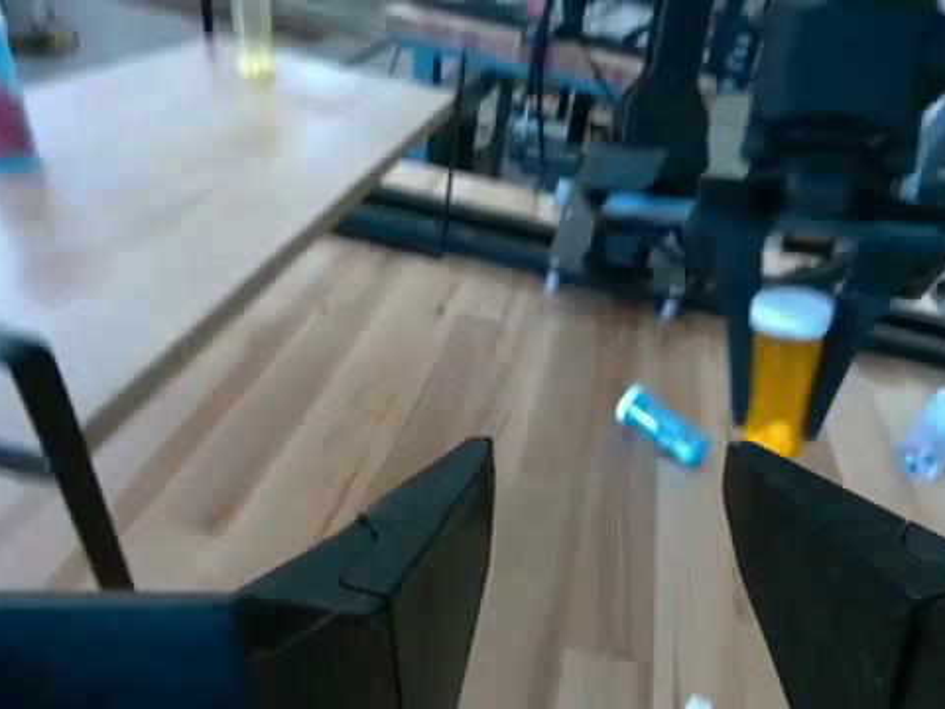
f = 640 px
so is the yellow bottle at x=776, y=400 left of the tool tip or what
Return a boolean.
Answer:
False
Given the gripper's current pointing direction, how far ahead of the fingertips is the yellow bottle at x=776, y=400, in inches? Leave out the unit.
Answer:
4.8
